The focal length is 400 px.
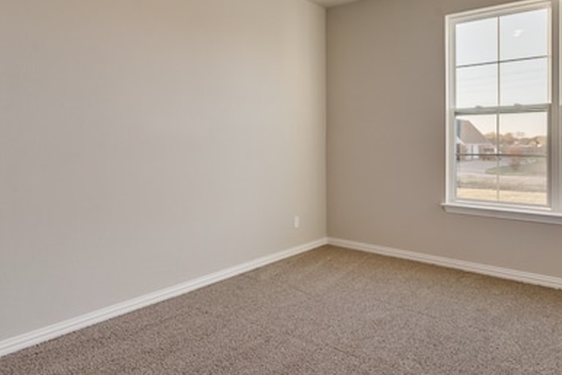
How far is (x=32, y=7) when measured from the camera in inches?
96.3

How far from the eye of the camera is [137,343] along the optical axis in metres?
2.61

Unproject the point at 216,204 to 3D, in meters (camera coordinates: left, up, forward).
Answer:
(0.53, -0.12, 3.55)

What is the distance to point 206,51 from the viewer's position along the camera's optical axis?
3317mm

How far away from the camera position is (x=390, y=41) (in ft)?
12.7

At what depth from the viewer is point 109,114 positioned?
2845 millimetres

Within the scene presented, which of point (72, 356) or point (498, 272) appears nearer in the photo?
point (72, 356)

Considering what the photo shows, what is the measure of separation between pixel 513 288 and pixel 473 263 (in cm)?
45

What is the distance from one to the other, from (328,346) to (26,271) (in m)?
1.80

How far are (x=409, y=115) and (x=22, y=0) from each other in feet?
10.3

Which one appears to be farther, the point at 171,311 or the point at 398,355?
the point at 171,311

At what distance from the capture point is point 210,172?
3.48m

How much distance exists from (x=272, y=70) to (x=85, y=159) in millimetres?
1890

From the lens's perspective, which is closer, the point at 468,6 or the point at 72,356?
the point at 72,356

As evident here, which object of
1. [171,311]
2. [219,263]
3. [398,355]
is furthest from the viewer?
[219,263]

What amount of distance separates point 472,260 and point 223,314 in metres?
2.20

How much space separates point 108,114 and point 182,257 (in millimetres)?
1231

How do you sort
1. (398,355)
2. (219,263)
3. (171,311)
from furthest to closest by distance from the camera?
(219,263), (171,311), (398,355)

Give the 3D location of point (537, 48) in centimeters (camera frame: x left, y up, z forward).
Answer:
(-217, 117, 306)

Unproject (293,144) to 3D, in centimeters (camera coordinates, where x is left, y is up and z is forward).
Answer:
(-15, 46, 419)

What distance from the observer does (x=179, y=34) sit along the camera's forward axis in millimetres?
3135

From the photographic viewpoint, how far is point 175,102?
318 cm

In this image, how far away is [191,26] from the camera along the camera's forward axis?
3.20 meters
